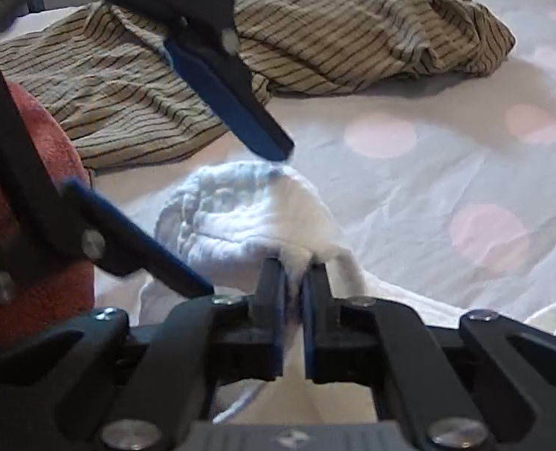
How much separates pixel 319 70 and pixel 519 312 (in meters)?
0.30

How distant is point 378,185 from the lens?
44.8 cm

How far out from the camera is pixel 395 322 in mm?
92

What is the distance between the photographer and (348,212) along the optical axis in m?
0.42

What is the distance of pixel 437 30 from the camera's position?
0.55m

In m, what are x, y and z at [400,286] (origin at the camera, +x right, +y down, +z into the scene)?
(0.082, 0.043, 0.374)

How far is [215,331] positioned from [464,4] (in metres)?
0.59

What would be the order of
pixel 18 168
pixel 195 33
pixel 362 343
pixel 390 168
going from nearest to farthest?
pixel 362 343 → pixel 18 168 → pixel 195 33 → pixel 390 168

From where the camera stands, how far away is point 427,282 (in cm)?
37.7

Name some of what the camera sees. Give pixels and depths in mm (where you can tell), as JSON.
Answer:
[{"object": "striped beige garment", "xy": [321, 35], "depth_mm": 535}, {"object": "white garment", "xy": [247, 213]}]

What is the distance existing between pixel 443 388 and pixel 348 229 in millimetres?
343

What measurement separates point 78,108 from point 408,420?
486mm

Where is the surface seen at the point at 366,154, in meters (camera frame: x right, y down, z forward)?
(0.077, -0.060, 0.476)

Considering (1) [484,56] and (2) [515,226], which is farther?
(1) [484,56]

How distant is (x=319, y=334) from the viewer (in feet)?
0.31

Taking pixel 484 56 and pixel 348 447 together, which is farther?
pixel 484 56

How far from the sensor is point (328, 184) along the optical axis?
0.45 m

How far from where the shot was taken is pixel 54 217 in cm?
12.4
